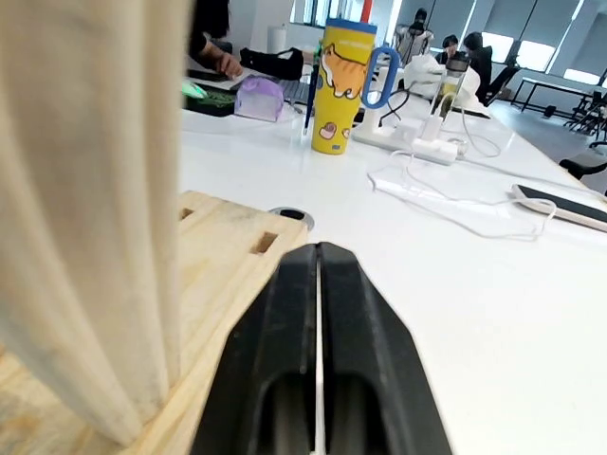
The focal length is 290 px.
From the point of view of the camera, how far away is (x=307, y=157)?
50.2 centimetres

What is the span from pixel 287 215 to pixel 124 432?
0.255m

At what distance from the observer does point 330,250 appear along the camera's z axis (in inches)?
3.29

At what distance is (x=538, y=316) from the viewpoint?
256 mm

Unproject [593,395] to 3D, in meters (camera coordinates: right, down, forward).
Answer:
(0.200, 0.107, 0.196)

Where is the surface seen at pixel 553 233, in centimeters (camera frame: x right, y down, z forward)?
(33.9, -1.4, 39.7)

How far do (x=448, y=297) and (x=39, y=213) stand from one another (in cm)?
27.6

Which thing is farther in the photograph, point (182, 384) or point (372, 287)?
point (182, 384)

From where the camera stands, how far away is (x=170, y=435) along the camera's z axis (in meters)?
0.104

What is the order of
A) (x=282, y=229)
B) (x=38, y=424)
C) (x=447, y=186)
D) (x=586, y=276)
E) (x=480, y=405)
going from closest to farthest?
(x=38, y=424) < (x=480, y=405) < (x=282, y=229) < (x=586, y=276) < (x=447, y=186)

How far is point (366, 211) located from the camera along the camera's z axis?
1.218 ft

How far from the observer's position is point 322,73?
1.572ft

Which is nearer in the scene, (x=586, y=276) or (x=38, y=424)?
(x=38, y=424)

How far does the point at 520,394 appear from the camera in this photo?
191 mm

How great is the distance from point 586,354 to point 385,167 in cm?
38.2

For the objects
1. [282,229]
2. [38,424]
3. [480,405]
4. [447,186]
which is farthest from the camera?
[447,186]

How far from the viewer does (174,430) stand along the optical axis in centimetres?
10.5

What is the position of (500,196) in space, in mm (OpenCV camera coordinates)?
(320, -78, 480)

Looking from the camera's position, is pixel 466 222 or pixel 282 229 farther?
pixel 466 222

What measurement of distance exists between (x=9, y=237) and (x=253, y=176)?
1.183ft

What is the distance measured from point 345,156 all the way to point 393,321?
507 millimetres

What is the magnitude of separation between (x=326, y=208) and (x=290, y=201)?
4.7 cm

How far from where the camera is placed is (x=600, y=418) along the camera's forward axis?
0.183m
